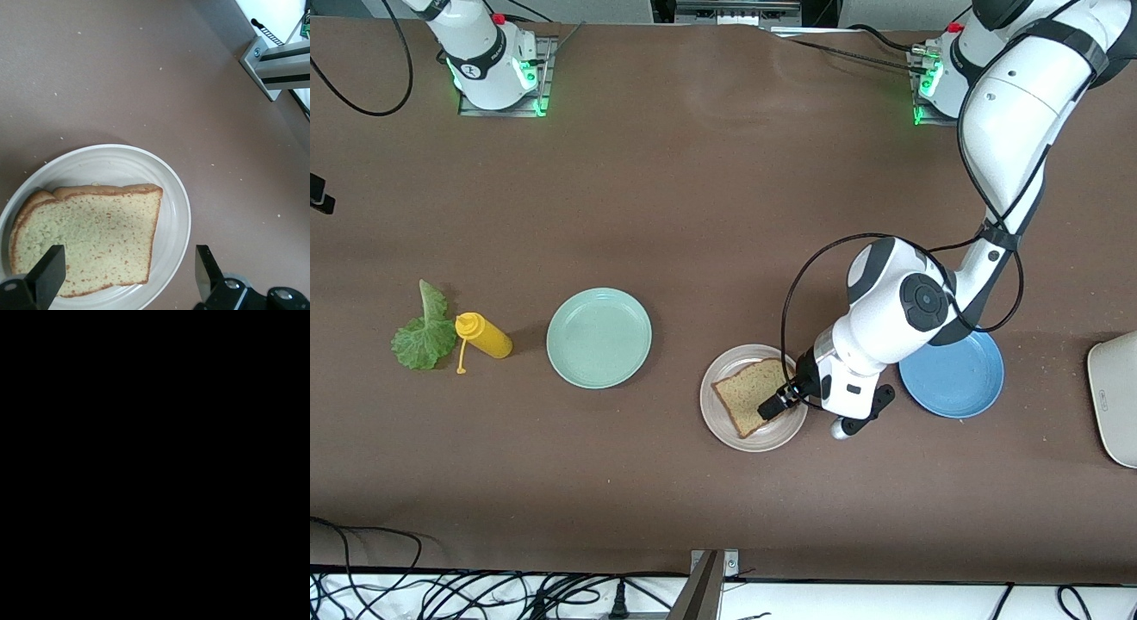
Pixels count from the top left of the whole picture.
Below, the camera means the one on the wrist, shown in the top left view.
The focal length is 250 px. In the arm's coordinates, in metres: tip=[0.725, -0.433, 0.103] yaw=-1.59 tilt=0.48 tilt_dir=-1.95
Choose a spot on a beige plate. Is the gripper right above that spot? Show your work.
Beige plate: at (176, 213)
Going straight down, the gripper lands at: (95, 203)
Offset right in the picture ≈ 0.097 m
Offset up in the picture ≈ -0.038 m
Picture right, in the arm's axes = (cos(yaw), sin(yaw)) = (cos(-1.59), sin(-1.59)) = (-0.019, -1.000)
Picture up, in the arm's axes = (-sin(yaw), cos(yaw)) = (1.000, -0.019)
Move = offset right × picture right + offset up × picture up = 0.097 × (-0.019, -1.000) + (-0.038) × (1.000, -0.019) = (-0.040, -0.096) m
Target = tip + move = (0.725, -0.433) + (-0.040, -0.096) = (0.685, -0.529) m
Length of the move = √((-0.040)² + (-0.096)²) = 0.104 m
Lined up (within 0.02 m)? 0.104 ≥ 0.02, so no
